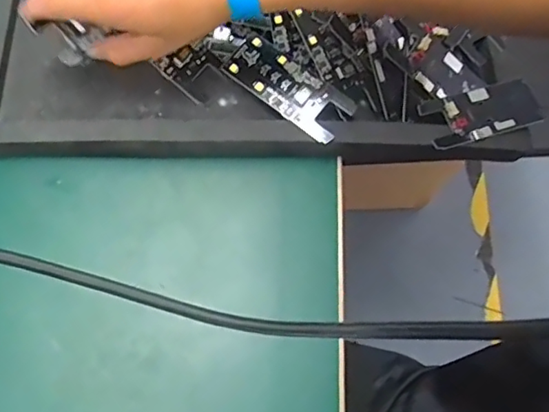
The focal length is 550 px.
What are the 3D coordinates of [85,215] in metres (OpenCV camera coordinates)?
(-0.141, 0.007, 0.397)

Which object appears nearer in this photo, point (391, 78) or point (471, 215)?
point (391, 78)

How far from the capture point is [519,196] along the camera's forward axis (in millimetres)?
1056

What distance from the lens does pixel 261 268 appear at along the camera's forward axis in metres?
0.389

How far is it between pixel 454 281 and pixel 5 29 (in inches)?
39.31

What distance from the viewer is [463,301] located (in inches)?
44.94

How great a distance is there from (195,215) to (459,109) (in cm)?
21.7

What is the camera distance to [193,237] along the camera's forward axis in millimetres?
393

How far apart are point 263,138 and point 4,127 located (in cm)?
18.9

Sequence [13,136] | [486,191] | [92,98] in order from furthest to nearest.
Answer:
1. [486,191]
2. [92,98]
3. [13,136]

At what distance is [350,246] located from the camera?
118.7 cm

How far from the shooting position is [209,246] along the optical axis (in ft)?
1.282

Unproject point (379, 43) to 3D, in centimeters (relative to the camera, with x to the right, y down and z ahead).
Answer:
(7.9, -12.3, 41.7)

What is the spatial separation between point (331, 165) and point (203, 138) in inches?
4.04

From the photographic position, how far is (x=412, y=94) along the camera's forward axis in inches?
16.71

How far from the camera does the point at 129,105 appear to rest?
417mm

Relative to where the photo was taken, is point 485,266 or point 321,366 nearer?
point 321,366

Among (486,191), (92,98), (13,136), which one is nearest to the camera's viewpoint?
(13,136)

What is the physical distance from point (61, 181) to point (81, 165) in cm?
1.9

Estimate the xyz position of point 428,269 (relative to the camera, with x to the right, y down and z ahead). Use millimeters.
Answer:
(322, 133, 1187)

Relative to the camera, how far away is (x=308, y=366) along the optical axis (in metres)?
0.380

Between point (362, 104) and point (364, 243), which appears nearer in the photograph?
point (362, 104)

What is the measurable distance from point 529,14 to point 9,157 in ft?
1.216
